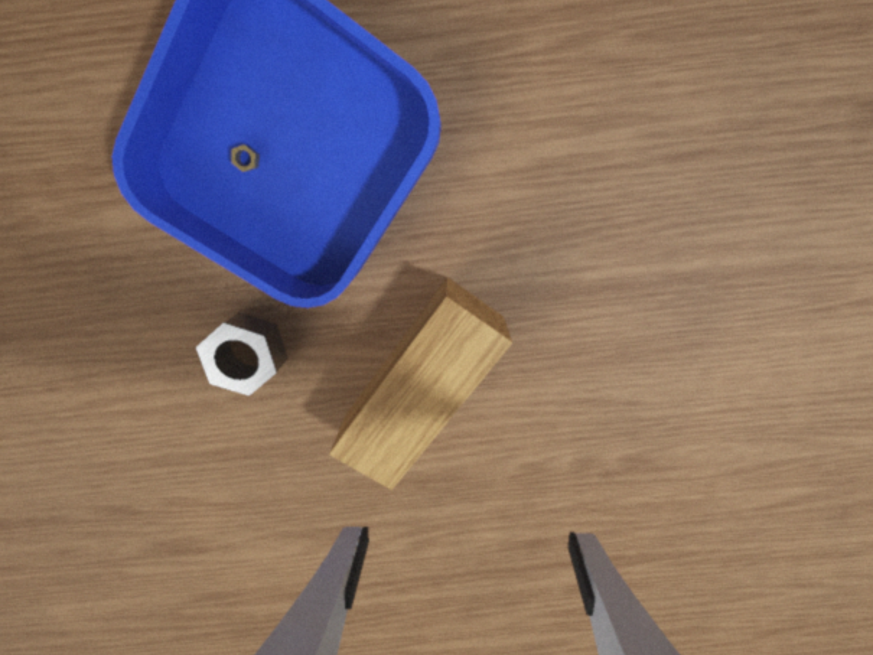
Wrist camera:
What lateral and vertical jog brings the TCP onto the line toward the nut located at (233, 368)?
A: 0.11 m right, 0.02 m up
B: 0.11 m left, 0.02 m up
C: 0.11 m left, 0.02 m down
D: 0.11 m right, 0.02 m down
B
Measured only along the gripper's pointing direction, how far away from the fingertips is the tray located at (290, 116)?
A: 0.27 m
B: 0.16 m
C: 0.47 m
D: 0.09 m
D
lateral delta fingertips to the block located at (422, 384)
0.02 m left
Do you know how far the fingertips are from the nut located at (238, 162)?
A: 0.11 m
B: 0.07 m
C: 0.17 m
C
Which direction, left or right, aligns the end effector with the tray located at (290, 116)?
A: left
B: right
A
